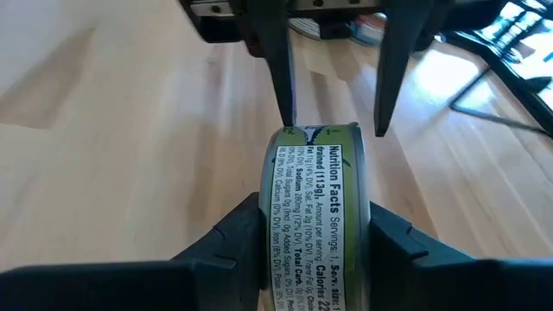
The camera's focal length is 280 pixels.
Which of the two, the spot at pixel <66, 19> or the spot at pixel <75, 222>, is further from the camera? Reply in plain English. Answer: As for the spot at pixel <66, 19> and the spot at pixel <75, 222>, the farther away is the spot at pixel <66, 19>.
What distance is the spot at pixel <27, 25> from the camera at (mm)? Reply in plain English. Answer: The distance from the camera to the spot at pixel <27, 25> is 209 millimetres.
Check whether the distance from the camera to the spot at pixel <250, 223> exceeds 110 millimetres. Answer: no
Report the depth value at the spot at pixel <74, 155>. (in mm) Reply in plain English. Answer: The distance between the lens and the spot at pixel <74, 155> is 161 millimetres.
Camera-wise, the spot at pixel <271, 244> or the spot at pixel <270, 37>, which is closer? Reply in plain English. Answer: Depth-wise, of the spot at pixel <271, 244> and the spot at pixel <270, 37>, the nearer is the spot at pixel <271, 244>.
How far apart, point to point, are the spot at pixel <74, 155> and the spot at pixel <250, 223> (mm)? Reply in plain English. Answer: The straight-line distance between the spot at pixel <74, 155> and the spot at pixel <250, 223> is 141 millimetres.
